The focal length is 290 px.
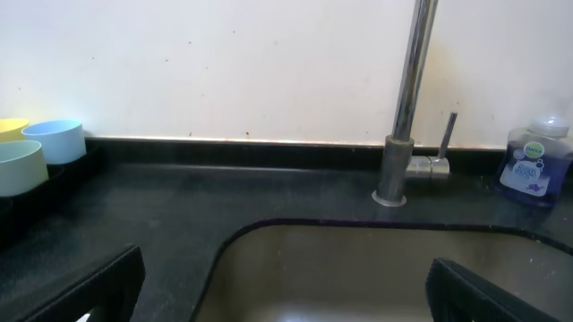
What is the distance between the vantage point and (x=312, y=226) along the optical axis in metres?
0.379

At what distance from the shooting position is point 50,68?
46.5 centimetres

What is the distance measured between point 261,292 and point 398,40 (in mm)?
392

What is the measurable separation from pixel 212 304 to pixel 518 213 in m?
0.411

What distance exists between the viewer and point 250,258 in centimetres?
35.7

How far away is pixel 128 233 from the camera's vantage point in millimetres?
360

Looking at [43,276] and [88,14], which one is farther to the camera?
[88,14]

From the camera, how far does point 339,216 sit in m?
0.386

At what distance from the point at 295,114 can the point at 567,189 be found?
439mm

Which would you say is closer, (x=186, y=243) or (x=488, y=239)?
(x=186, y=243)

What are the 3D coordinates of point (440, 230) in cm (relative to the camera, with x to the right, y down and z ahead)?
(20.0, 8.6, 37.7)

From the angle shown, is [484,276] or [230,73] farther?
[230,73]

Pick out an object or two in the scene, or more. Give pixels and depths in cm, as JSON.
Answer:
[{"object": "blue soap bottle", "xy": [534, 165], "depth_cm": 39.8}, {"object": "faucet", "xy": [404, 134], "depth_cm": 37.7}]

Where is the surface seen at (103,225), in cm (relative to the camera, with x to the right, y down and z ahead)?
(-23.2, 7.9, 37.2)

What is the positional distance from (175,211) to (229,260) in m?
0.117

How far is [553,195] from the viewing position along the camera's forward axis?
405 millimetres

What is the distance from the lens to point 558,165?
15.20 inches

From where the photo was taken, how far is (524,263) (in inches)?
14.13
